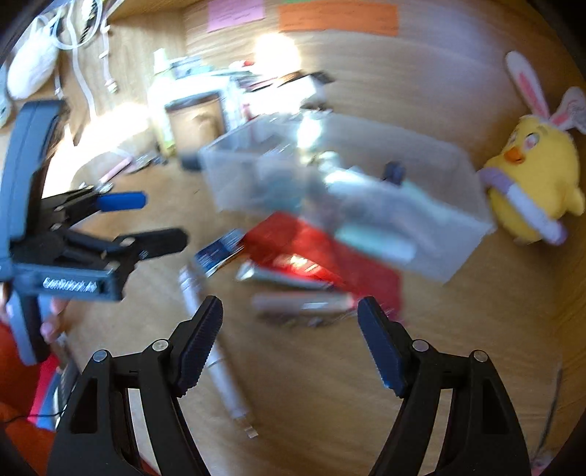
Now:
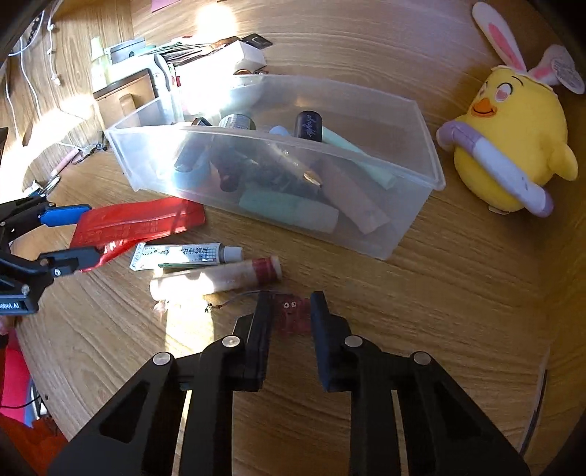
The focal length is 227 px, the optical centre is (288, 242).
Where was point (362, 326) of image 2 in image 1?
[433, 331]
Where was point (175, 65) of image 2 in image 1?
[245, 91]
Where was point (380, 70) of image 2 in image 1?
[428, 113]
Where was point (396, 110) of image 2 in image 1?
[447, 156]
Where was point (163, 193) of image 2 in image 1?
[251, 216]
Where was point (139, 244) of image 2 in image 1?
[241, 263]
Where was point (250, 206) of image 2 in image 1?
[345, 236]
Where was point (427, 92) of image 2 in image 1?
[467, 135]
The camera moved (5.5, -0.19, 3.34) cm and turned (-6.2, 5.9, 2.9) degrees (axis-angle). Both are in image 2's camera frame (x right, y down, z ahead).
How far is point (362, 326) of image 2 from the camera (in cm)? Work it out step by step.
In image 1: (433, 331)
Lens distortion: too large to triangulate
Depth by eye ~ 12.0 cm
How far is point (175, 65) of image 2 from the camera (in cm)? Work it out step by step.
In image 1: (245, 91)
Lens distortion: too large to triangulate
Depth by eye ~ 22.2 cm
